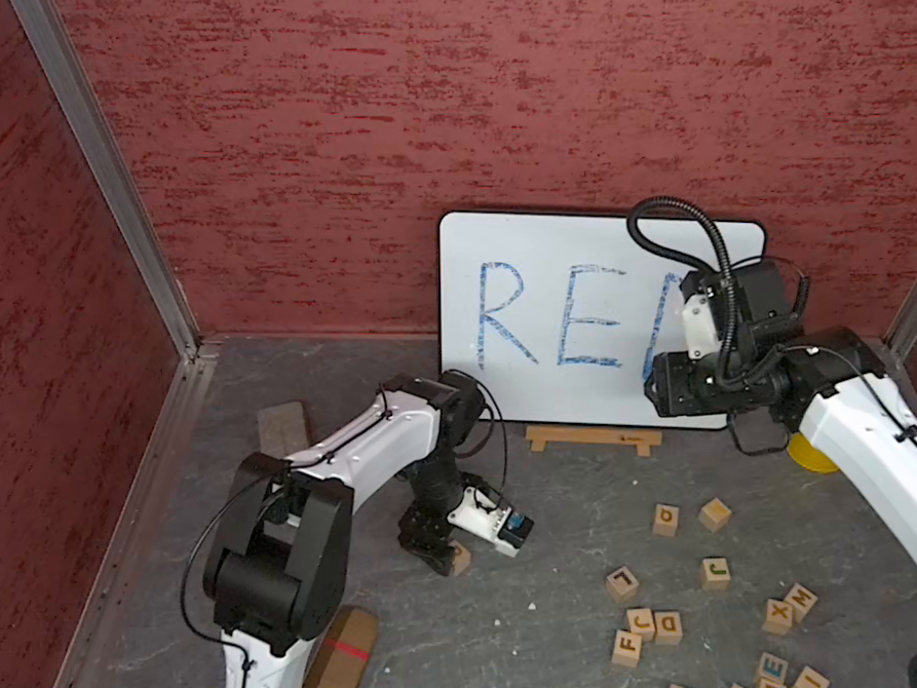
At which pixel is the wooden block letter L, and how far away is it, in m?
(620, 584), 0.928 m
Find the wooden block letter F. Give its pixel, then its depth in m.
(627, 648), 0.880 m
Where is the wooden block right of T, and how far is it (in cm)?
(808, 687), 85.2 cm
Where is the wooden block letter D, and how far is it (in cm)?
(667, 627), 89.6 cm
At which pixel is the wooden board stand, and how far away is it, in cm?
(644, 441), 105.4 cm
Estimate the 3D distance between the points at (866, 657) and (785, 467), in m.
0.281
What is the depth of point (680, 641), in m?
0.902
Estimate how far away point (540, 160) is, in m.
1.010
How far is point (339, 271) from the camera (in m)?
1.167
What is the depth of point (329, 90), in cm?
93.5
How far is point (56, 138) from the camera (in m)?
0.925
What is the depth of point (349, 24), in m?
0.869
